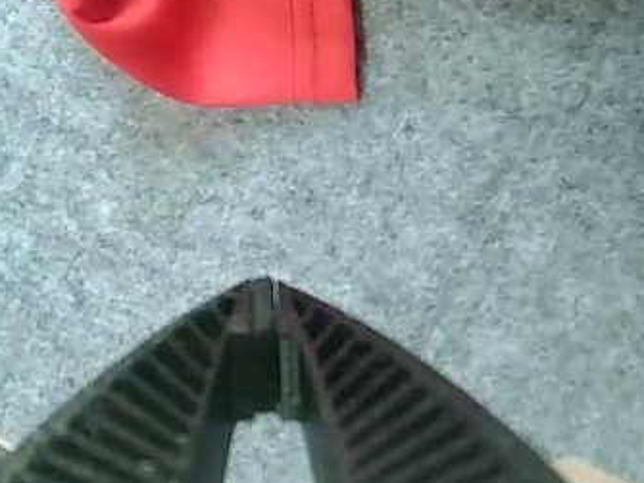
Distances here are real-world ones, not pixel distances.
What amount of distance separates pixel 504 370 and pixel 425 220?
0.047 metres

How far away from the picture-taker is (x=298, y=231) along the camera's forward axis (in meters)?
0.254

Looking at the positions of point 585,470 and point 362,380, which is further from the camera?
point 585,470

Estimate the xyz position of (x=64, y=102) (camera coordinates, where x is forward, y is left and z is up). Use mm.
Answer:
(259, 78, 42)

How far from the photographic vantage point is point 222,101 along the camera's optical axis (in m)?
0.237

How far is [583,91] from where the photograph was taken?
230 mm

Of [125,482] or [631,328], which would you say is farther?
[631,328]

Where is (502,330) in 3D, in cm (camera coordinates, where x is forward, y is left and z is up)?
(24.6, -5.1, -2.5)

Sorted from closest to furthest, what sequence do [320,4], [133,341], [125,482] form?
1. [125,482]
2. [320,4]
3. [133,341]

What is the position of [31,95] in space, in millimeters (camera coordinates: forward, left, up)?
(261, 88, 44)

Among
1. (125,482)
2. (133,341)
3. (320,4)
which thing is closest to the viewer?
(125,482)

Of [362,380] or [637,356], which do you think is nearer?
[362,380]

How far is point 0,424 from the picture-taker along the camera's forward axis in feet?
0.935

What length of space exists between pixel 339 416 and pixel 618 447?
0.165 m

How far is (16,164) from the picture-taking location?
0.266 meters

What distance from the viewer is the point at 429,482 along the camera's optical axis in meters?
0.091

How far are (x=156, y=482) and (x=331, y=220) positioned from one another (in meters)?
0.162

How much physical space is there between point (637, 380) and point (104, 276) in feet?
0.515

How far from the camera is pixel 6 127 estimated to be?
264 mm

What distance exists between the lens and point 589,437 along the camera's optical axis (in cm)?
24.5

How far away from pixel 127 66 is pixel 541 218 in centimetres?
11.8

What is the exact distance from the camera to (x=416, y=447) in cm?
9.6

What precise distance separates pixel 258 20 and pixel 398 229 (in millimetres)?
71
